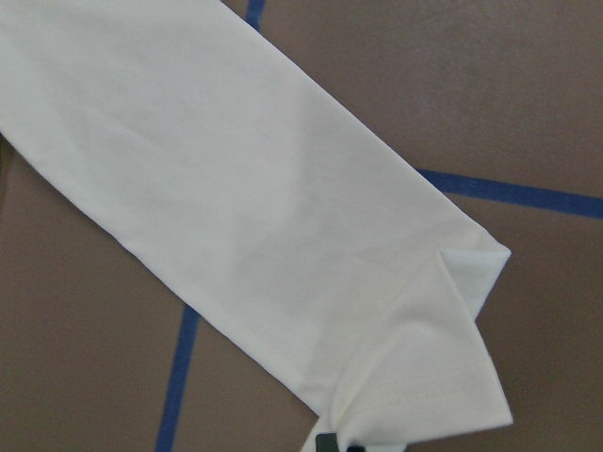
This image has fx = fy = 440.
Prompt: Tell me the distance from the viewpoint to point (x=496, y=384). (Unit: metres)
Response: 0.169

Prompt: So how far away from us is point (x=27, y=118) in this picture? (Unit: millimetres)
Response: 272

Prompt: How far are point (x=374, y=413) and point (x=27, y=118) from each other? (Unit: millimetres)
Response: 266

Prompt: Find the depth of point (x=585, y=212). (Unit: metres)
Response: 0.215

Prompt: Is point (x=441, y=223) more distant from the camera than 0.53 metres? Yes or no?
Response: No.

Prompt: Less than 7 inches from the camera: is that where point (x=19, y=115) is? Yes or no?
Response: No.

